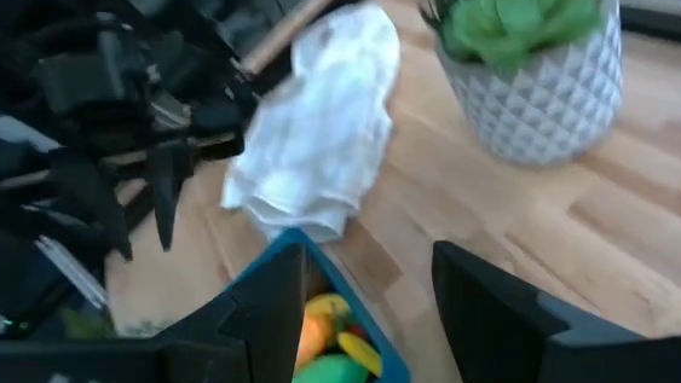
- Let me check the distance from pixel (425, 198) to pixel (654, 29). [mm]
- Somewhere around 260 millimetres.
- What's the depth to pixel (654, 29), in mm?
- 360 millimetres, roughly.
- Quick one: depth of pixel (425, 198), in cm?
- Close to 41.1 centimetres.
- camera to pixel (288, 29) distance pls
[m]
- Estimated at 0.790 metres.
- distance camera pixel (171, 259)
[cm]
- It's roughly 60.4 centimetres from the lens.
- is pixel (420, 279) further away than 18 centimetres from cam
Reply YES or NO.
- YES
